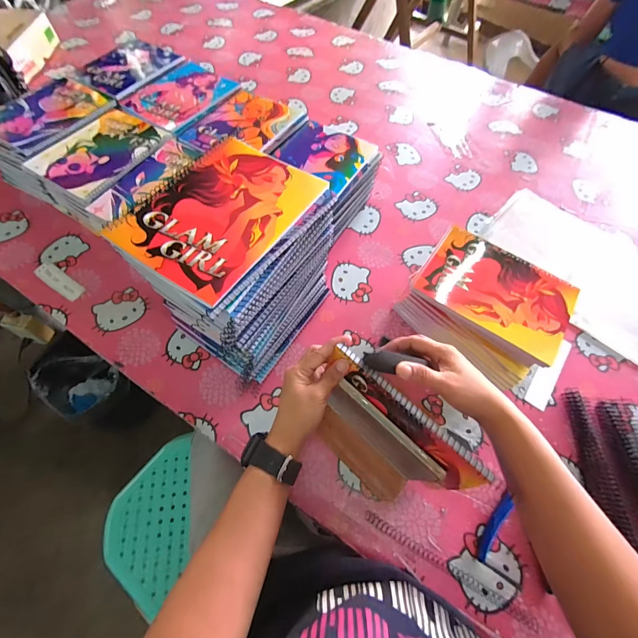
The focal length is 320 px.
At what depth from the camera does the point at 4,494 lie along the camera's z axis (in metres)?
1.115

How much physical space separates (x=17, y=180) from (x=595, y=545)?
3.280 ft

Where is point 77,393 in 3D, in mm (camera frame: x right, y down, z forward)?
(-837, 254, 1098)

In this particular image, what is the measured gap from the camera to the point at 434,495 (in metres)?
0.449

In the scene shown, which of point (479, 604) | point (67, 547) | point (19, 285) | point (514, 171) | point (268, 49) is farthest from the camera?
point (67, 547)

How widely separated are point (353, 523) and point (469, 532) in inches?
5.78

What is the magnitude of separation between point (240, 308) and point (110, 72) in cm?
72.5

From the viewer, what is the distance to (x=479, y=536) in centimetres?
43.1

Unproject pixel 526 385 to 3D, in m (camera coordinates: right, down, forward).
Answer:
(0.322, 0.101, 0.525)

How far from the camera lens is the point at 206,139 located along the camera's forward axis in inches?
22.31

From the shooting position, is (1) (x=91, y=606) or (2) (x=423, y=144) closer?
(2) (x=423, y=144)

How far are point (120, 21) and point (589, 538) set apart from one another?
1.611m

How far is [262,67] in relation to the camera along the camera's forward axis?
0.894 m

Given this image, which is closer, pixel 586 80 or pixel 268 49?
pixel 268 49

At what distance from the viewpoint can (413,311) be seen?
538mm

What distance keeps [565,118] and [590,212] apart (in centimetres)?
35.5

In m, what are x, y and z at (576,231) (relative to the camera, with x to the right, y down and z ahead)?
(0.511, -0.178, 0.660)

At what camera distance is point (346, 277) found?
593 millimetres

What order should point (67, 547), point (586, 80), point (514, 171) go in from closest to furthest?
point (514, 171), point (67, 547), point (586, 80)

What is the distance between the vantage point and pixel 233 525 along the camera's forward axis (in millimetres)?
300

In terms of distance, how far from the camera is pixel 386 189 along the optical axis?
2.301 ft

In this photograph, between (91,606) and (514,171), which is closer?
(514,171)

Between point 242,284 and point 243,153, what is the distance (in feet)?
0.616
